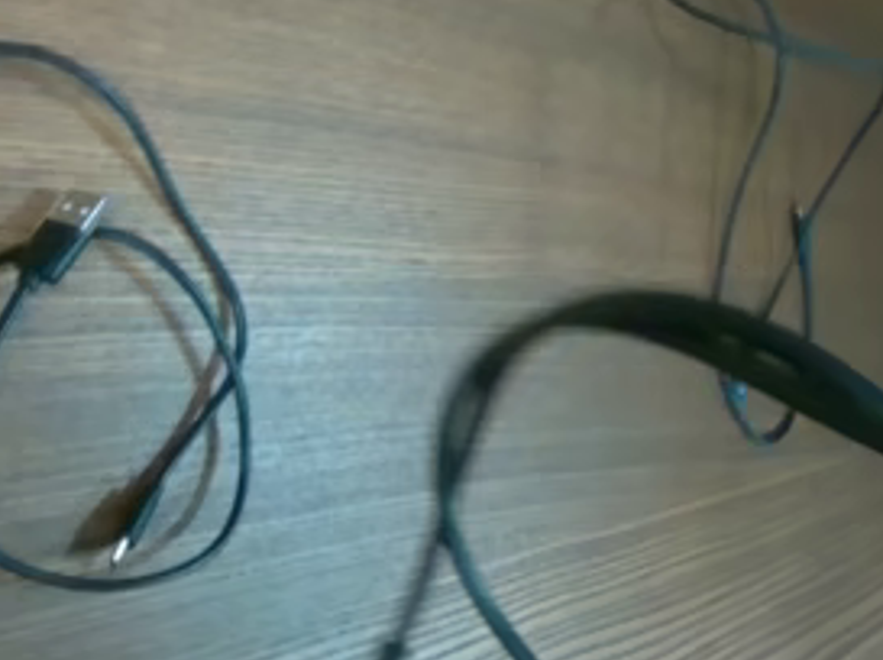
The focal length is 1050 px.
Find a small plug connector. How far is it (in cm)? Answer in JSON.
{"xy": [66, 231], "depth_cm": 29.6}
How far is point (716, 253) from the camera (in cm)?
57.7
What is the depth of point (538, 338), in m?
0.459
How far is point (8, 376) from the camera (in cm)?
28.6
